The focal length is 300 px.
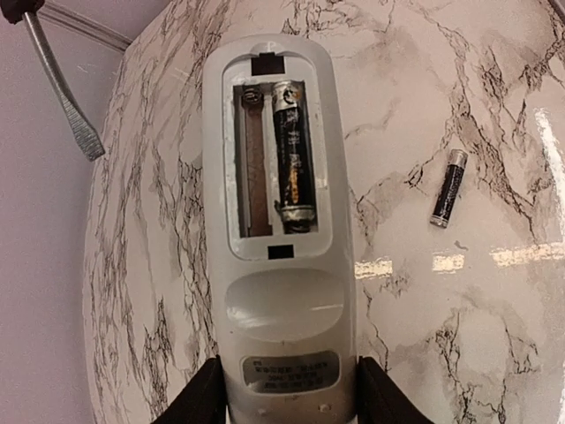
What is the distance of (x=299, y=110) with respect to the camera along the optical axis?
83 mm

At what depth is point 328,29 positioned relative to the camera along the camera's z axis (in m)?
0.213

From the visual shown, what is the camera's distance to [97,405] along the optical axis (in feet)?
1.305

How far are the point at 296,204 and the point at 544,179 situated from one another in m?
0.135

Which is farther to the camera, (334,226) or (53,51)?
(53,51)

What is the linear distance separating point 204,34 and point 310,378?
40.6 centimetres

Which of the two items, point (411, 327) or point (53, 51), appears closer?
point (411, 327)

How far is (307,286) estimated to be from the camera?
0.261 feet

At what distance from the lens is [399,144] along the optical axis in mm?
166

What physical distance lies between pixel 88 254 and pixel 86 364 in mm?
220

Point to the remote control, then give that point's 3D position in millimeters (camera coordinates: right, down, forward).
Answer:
(278, 300), at (-3, 22, 79)

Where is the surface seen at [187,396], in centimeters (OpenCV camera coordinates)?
(-2.7, 4.8, 6.7)

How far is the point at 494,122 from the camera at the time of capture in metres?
0.133

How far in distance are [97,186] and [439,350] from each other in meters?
0.571

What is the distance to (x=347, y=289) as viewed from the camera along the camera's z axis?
3.24 inches

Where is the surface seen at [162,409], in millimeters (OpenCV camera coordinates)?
(-141, 214, 268)

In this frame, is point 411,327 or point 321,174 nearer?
point 321,174

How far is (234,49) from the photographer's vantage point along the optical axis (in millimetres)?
84
